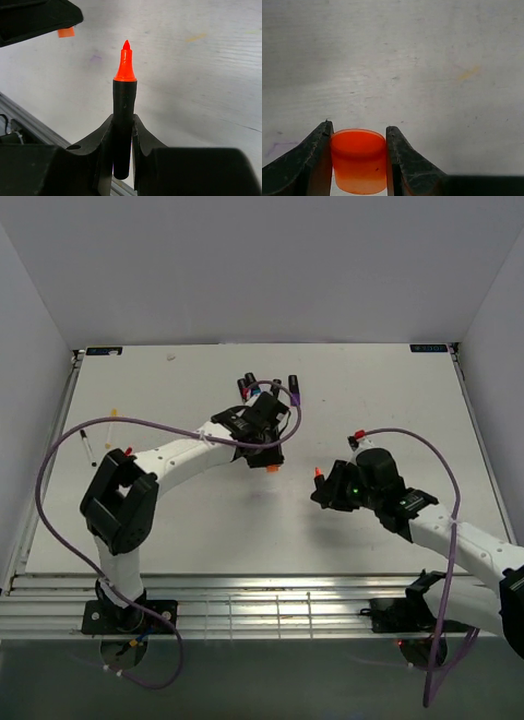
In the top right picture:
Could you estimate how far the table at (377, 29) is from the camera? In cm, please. The depth is 20.8 centimetres.
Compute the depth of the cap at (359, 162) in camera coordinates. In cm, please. Close to 13.6 centimetres.
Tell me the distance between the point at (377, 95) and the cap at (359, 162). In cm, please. Straight line: 9.7 centimetres.
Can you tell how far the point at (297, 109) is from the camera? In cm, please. Its depth is about 21.0 centimetres.
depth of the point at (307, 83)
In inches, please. Depth: 8.1 inches.
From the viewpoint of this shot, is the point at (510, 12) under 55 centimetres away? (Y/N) Y
